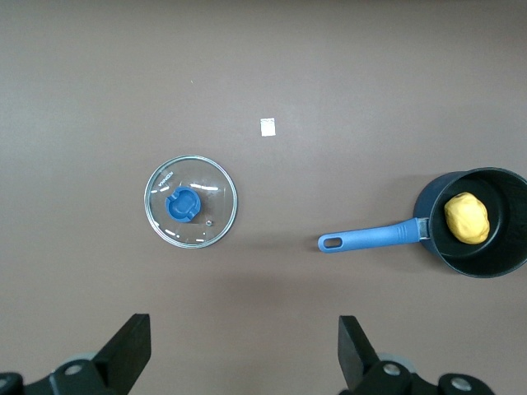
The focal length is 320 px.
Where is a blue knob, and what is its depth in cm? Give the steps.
Position in the image: (184, 203)
Opposite edges: (171, 217), (195, 192)
Size in the image = sqrt((195 - 171)**2 + (217 - 192)**2) = 35 px
Real size ~ 5.9 cm
Depth = focal length * real size / size in the image = 320 * 5.9 / 35 = 53.9 cm
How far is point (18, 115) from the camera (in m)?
0.59
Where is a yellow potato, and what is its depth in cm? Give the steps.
Position in the image: (467, 221)
Opposite edges: (462, 193), (472, 243)
Size in the image = sqrt((472 - 462)**2 + (243 - 193)**2) = 51 px
Real size ~ 8.3 cm
Depth = focal length * real size / size in the image = 320 * 8.3 / 51 = 52.1 cm
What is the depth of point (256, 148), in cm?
57.2
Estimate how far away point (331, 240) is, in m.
0.49
